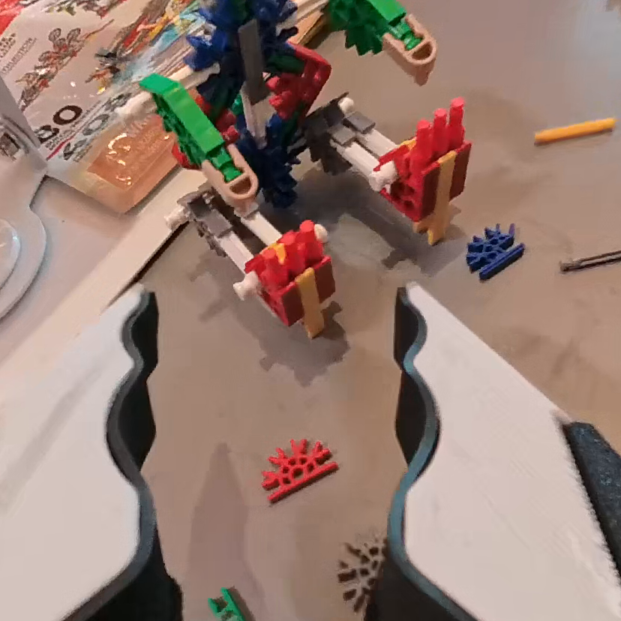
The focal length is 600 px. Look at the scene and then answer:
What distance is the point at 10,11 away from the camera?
438 mm

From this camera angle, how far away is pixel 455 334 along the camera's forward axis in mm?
115

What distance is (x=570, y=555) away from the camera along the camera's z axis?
0.071m

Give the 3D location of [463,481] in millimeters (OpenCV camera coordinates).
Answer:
(20, 23, 81)

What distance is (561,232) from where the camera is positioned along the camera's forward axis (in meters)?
0.202

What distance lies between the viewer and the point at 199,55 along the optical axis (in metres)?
0.175

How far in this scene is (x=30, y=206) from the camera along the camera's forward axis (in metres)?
0.292

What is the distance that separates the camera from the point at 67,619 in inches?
2.41

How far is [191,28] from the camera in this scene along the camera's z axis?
0.339m

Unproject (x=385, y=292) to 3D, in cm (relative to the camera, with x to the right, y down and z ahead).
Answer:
(2.5, -0.5, 20.9)

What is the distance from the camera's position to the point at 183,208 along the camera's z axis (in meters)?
0.219
